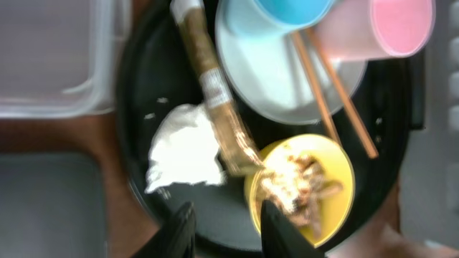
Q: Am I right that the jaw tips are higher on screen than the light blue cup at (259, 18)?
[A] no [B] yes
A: [A] no
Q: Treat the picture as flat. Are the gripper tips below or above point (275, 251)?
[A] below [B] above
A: [B] above
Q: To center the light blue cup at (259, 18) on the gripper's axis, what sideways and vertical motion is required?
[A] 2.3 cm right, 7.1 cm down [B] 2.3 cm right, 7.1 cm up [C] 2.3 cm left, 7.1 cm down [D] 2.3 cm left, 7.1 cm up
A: [B] 2.3 cm right, 7.1 cm up
